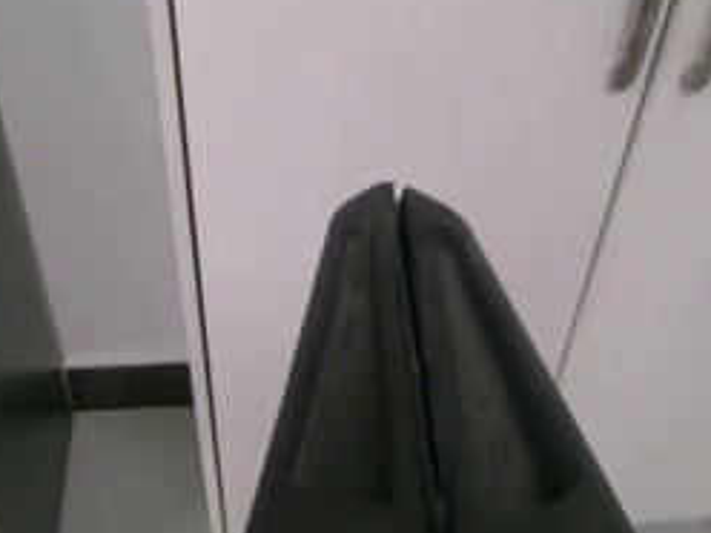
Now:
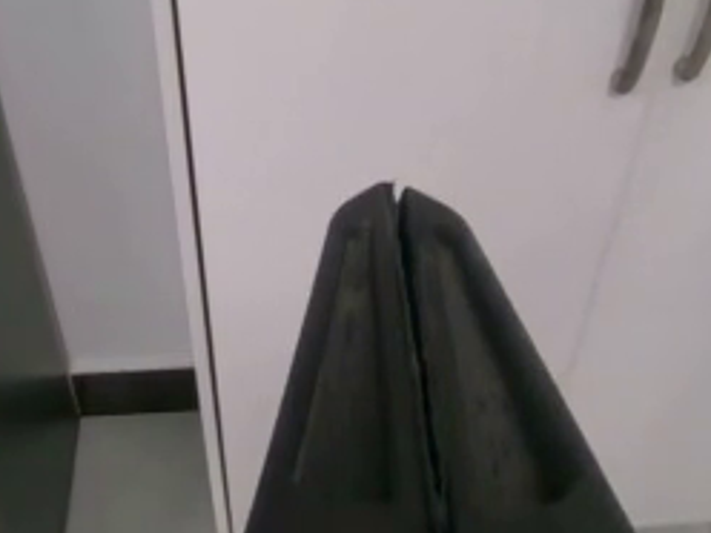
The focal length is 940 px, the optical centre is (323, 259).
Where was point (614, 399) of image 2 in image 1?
[610, 397]
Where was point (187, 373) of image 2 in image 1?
[182, 368]
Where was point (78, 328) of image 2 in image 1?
[72, 323]
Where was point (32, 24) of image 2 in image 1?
[27, 17]
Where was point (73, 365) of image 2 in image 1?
[67, 360]
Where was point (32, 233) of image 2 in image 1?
[27, 227]
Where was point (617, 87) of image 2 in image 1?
[615, 83]
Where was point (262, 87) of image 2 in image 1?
[259, 83]
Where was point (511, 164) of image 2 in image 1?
[509, 162]
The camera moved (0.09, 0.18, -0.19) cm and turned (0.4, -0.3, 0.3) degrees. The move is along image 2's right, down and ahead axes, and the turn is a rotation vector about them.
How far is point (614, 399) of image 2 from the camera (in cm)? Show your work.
Match in image 1: (610, 397)
Lens distortion: small
With the camera's turn undone = (610, 397) rotated by (-0.4, 0.3, -0.3) degrees = (616, 402)
Disparity in y = 402 - 399 = 3 px, too small to triangulate
Estimated depth: about 65.4 cm
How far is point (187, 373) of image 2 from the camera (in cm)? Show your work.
Match in image 1: (182, 368)
Lens distortion: small
With the camera's turn undone = (182, 368) rotated by (-0.4, 0.3, -0.3) degrees = (188, 375)
Disparity in y = 375 - 373 = 2 px, too small to triangulate
Estimated depth: about 97.6 cm
